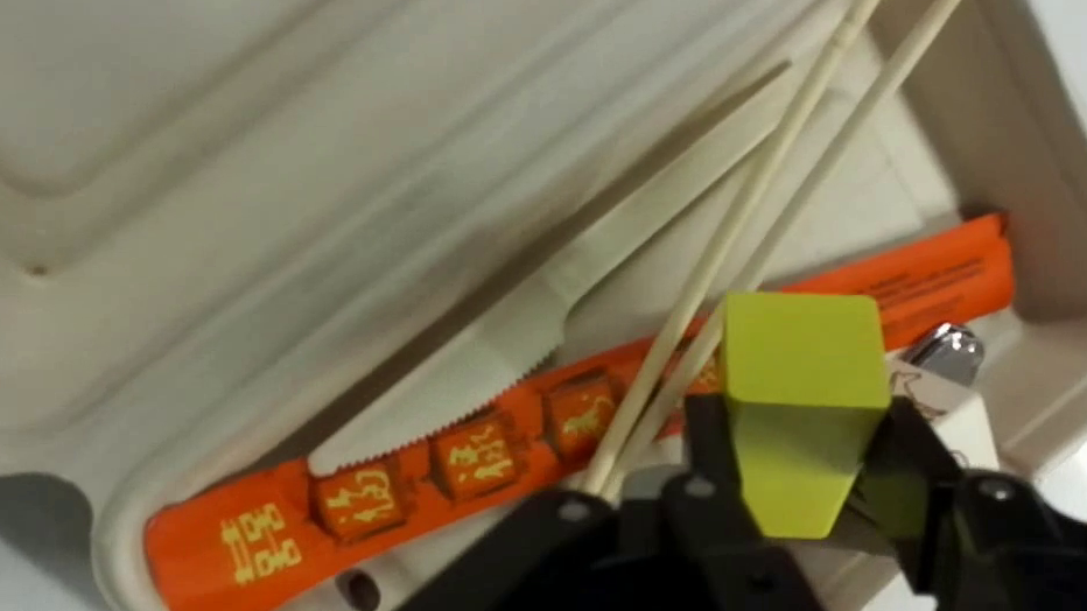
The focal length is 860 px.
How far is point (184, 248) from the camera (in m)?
0.177
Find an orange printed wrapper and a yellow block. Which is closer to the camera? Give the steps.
Orange printed wrapper: pixel (283, 527), depth: about 18.4 cm
Yellow block: pixel (801, 346), depth: about 16.2 cm
Comparison: 16.2 < 18.4
Closer to the camera: yellow block
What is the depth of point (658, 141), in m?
0.198
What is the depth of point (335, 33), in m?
0.185
